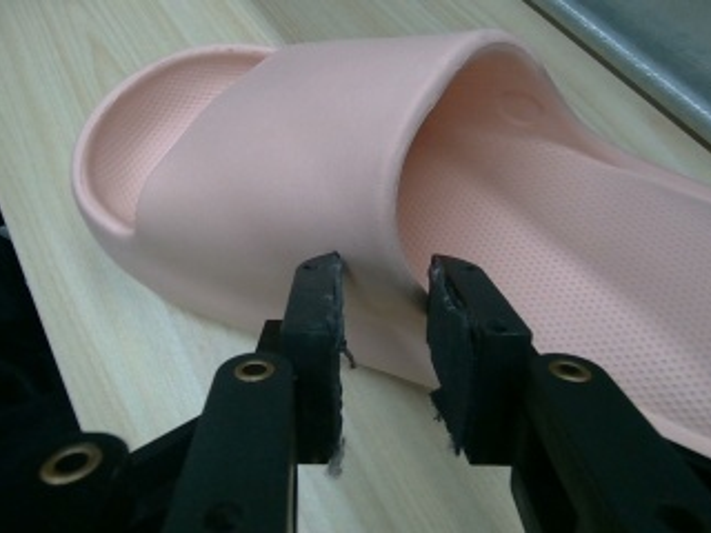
Quick one: depth of point <432, 471>? Tell me briefly. -> Close to 15.4 centimetres.
Quick one: depth of point <681, 141>? Tell me briefly. -> Close to 19.2 centimetres.
Quick one: depth of point <487, 509>? Tell me briefly. -> Close to 14.9 centimetres.
Quick one: depth of point <274, 407>? Tell me briefly. -> Close to 6.3 centimetres.
Quick one: depth of point <372, 192>? Tell me briefly. -> Close to 10.4 centimetres.
Quick one: depth of point <274, 38>? Tell me briefly. -> Close to 23.7 centimetres.
Depth of point <47, 158> from the viewer? Tell me briefly. -> Approximately 20.9 centimetres.
dist point <47, 158> to point <372, 192>? Tell me briefly. -> roughly 17.8 centimetres
